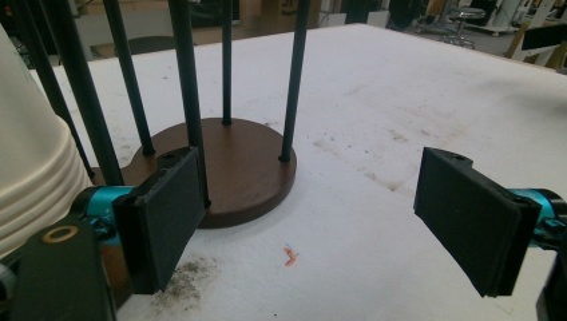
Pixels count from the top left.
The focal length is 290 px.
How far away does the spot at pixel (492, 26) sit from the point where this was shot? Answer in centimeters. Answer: About 364.0 cm
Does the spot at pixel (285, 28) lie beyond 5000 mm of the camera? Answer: No
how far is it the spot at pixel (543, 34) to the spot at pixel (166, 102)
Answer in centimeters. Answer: About 42.8 cm
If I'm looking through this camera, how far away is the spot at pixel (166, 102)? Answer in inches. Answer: About 10.9 in
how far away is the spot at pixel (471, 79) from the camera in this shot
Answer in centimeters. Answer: About 41.2 cm
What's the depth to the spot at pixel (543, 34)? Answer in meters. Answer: About 0.334 m
